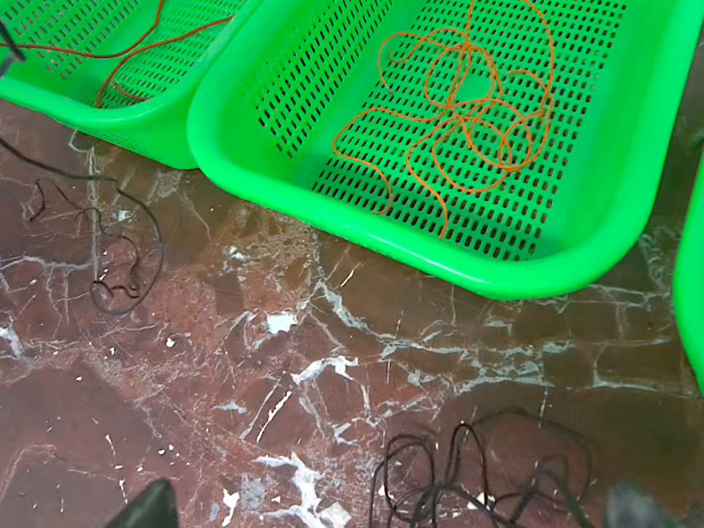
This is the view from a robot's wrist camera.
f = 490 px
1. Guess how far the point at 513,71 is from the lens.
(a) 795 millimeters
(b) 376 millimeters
b
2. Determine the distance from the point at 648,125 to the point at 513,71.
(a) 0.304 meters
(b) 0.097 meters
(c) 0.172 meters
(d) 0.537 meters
c
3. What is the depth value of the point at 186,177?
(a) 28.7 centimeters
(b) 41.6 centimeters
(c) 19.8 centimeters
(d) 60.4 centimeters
b
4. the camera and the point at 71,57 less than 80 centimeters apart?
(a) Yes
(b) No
a
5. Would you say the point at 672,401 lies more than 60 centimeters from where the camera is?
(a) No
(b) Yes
a
